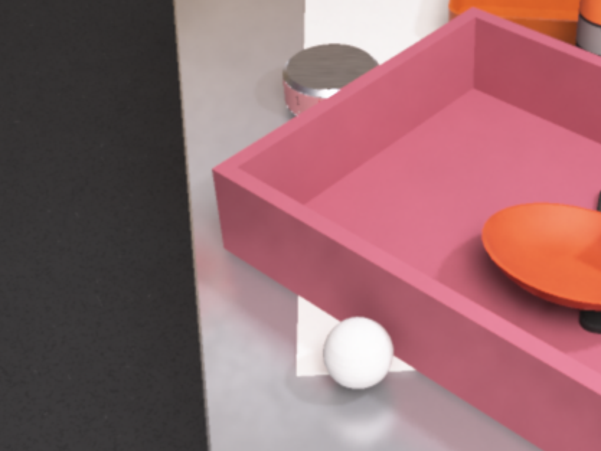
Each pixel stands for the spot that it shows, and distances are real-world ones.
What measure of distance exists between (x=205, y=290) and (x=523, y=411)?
25.6cm

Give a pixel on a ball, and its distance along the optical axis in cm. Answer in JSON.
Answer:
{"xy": [358, 353], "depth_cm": 67.8}

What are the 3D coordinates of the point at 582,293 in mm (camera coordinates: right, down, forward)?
(190, 46, 722)

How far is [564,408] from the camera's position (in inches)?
24.45

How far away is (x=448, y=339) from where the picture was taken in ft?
2.198

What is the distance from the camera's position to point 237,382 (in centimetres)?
72.3

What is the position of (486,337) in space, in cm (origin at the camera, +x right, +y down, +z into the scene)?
(11.0, 6.7, 64.1)

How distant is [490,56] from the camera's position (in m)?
0.925

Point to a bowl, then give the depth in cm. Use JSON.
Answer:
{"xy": [572, 255], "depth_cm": 76.4}

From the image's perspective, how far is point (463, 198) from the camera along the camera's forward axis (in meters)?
0.843

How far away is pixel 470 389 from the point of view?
2.234 feet

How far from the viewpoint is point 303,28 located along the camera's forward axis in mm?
1071

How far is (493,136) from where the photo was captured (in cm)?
90.3
